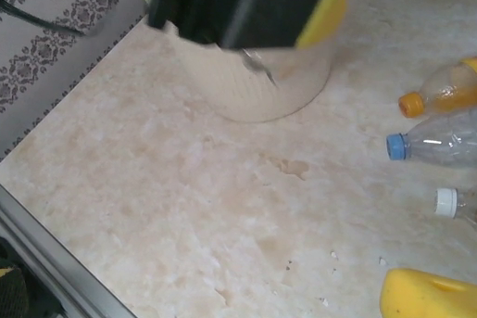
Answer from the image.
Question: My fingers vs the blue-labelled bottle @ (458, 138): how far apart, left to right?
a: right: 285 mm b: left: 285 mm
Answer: a

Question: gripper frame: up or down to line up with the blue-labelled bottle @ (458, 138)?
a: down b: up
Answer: a

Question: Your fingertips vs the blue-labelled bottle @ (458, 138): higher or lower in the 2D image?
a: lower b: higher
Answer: a

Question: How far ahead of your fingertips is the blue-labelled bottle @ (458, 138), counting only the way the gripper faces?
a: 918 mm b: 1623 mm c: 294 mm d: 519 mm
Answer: c

